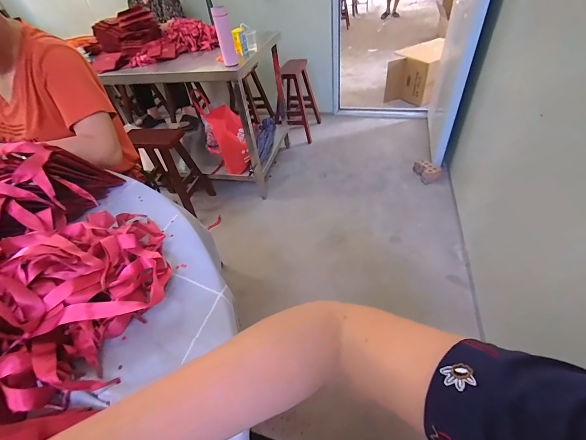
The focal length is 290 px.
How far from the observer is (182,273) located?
426mm

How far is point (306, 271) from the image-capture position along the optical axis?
128.6 centimetres

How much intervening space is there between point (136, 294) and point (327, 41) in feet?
7.454

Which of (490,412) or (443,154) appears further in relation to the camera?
(443,154)

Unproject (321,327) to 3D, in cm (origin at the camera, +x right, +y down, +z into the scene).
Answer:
(2.1, 8.0, 21.5)

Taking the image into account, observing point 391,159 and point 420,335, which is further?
point 391,159

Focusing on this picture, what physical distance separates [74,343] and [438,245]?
1.394 metres

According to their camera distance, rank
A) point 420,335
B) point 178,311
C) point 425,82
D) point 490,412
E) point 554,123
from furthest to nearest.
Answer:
point 425,82 → point 554,123 → point 178,311 → point 420,335 → point 490,412

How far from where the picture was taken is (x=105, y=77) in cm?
141.1

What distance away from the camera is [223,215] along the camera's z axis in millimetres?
1786

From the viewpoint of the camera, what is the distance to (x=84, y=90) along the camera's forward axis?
0.689 metres

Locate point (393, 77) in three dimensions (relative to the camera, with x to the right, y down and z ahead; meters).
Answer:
(0.868, -1.222, 2.479)

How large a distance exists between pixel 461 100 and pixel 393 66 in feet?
3.524

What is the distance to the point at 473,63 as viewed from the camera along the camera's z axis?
139.6cm

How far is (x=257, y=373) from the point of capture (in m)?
0.185

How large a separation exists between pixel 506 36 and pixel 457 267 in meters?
1.017

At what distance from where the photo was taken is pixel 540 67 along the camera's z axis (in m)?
1.180

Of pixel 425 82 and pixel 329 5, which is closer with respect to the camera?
pixel 329 5

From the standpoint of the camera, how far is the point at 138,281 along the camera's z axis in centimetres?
38.8

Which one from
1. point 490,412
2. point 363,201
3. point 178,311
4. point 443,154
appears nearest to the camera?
point 490,412

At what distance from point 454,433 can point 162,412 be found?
153mm

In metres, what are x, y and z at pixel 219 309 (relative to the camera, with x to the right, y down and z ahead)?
(-0.096, 0.117, 0.375)

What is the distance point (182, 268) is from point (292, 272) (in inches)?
34.84
